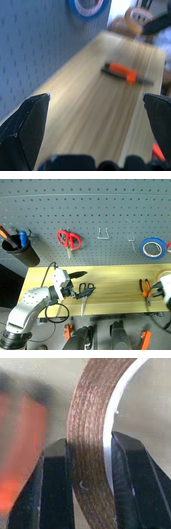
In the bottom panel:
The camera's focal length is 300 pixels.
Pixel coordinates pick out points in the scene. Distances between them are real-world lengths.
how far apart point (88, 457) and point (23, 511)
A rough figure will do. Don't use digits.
Thirty-seven millimetres.
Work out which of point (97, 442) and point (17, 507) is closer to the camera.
Point (17, 507).
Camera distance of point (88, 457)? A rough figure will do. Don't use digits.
Ninety-nine millimetres.
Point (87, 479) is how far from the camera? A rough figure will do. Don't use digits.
Ninety-nine millimetres.
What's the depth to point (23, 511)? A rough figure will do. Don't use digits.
Sixty-eight millimetres.
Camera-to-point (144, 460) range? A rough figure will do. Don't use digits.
Eighty-four millimetres.
